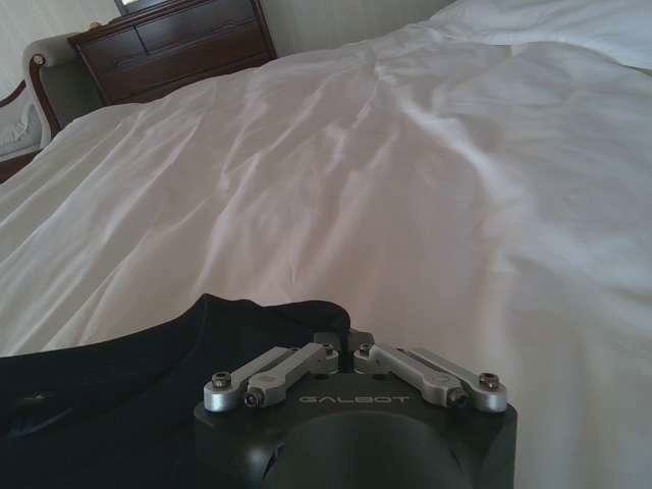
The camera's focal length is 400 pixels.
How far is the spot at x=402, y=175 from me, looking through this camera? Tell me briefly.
The camera is 40.4 centimeters from the spot at x=402, y=175.

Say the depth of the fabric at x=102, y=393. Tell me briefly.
The depth is 24.4 centimeters.

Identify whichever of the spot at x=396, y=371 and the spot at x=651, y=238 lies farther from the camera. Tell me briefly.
I'd go with the spot at x=651, y=238.

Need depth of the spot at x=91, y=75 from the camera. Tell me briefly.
It's about 242.9 centimeters away.

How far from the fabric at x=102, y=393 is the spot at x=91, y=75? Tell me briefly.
I'd say 278.2 centimeters.

